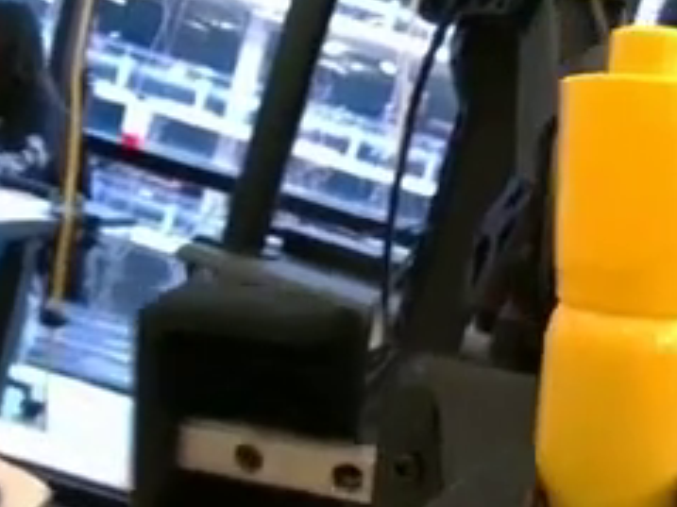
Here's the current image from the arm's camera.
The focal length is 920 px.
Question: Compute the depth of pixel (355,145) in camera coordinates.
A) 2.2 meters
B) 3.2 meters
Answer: B

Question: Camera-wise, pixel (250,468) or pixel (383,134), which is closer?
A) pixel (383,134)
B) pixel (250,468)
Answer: B

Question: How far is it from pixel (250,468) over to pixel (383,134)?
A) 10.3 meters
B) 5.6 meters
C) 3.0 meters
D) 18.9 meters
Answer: C

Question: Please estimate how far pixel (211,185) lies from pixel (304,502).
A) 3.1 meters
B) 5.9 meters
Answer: A

